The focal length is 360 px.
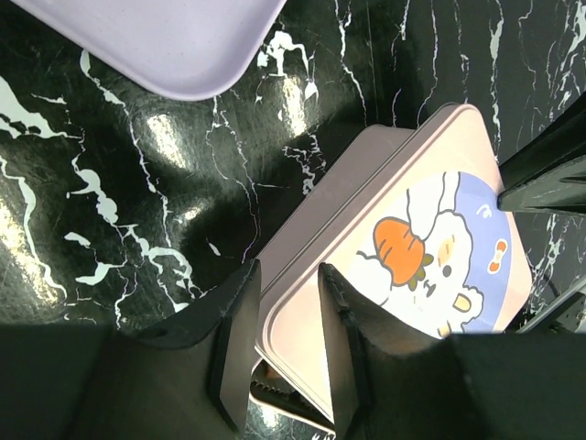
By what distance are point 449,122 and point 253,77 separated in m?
0.109

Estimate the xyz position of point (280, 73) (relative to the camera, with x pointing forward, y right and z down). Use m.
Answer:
(0.196, -0.008, -0.082)

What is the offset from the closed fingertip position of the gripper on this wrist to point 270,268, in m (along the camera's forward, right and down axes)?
(0.044, -0.011, 0.005)

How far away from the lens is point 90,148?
0.161 meters

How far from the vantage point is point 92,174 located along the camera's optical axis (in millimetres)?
165

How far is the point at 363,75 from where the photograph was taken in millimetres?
224

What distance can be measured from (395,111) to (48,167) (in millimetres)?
206

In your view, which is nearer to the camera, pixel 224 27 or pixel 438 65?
pixel 224 27

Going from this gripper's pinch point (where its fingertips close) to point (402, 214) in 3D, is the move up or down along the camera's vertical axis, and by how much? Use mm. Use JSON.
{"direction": "up", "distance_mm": 24}

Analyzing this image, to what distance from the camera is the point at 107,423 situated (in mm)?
32

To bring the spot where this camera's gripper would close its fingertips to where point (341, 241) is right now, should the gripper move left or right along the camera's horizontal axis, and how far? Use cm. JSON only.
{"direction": "right", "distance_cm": 2.4}

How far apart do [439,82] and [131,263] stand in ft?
0.784

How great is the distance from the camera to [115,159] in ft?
0.550

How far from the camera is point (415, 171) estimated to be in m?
0.187

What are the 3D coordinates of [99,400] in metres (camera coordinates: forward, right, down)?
(0.031, -0.017, 0.015)

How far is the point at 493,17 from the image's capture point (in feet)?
0.878

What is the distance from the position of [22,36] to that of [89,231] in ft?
0.276

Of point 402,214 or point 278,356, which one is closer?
point 278,356

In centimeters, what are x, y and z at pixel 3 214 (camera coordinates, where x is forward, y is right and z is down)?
(15.2, -12.5, -0.4)

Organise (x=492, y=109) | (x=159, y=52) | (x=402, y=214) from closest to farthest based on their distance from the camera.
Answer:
(x=159, y=52) < (x=402, y=214) < (x=492, y=109)

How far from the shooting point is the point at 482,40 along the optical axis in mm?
268

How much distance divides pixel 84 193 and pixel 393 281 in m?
0.163

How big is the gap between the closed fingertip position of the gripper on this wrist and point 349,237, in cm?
3.9

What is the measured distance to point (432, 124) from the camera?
0.197 metres

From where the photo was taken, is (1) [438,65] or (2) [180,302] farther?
(1) [438,65]

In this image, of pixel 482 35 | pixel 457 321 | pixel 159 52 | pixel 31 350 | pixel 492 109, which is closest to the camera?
pixel 31 350

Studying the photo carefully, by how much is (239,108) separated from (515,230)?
204 mm
